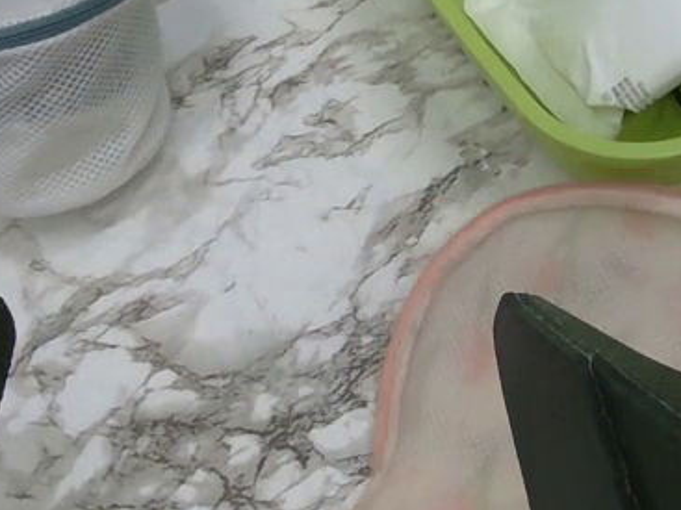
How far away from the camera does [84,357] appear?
45.6 cm

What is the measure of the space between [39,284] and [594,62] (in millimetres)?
339

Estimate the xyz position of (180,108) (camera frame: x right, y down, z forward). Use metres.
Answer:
(-0.105, -0.096, 0.516)

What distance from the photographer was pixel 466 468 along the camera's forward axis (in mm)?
390

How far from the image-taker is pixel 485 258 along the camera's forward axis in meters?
0.417

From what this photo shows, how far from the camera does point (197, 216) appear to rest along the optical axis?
47.9 centimetres

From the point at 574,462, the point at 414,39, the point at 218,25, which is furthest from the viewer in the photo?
the point at 218,25

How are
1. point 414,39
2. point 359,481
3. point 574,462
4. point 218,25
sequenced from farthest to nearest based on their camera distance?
1. point 218,25
2. point 414,39
3. point 359,481
4. point 574,462

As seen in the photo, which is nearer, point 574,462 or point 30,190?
point 574,462

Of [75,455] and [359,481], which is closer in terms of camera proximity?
[359,481]

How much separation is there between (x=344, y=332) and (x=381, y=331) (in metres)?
0.020

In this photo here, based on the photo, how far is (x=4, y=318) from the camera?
143 millimetres

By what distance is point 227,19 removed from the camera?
0.539 metres

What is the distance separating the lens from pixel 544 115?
36.7 centimetres

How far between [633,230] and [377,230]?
132 millimetres

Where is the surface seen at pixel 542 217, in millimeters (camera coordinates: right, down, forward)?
(102, -19, 415)

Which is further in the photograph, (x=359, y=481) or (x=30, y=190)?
(x=30, y=190)

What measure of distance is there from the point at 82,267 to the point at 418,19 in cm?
26.0

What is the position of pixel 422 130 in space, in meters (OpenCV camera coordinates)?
(0.047, -0.073, 0.471)

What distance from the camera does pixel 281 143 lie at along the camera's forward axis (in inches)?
19.19

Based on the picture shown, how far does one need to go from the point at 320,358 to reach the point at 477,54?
174 mm

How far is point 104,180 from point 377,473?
22.3 centimetres

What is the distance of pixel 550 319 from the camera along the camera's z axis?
0.423 ft
